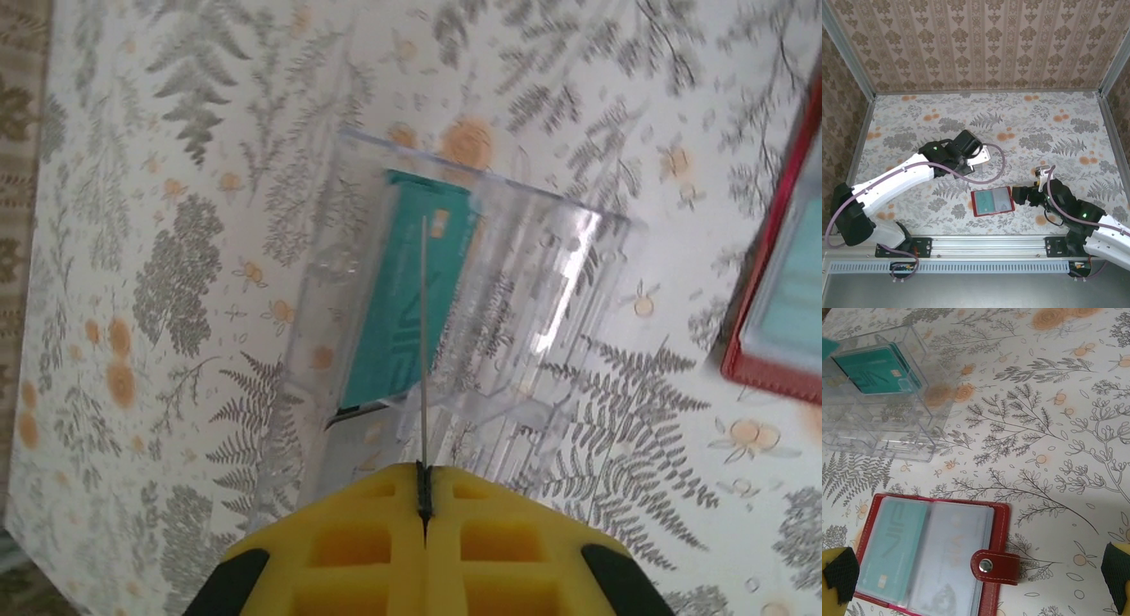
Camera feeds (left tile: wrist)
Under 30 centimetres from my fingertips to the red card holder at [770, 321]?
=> yes
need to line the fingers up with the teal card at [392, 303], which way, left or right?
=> left
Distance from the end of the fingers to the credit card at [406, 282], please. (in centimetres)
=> roughly 10.3 centimetres
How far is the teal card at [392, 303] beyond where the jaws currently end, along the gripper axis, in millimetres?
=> roughly 97 millimetres
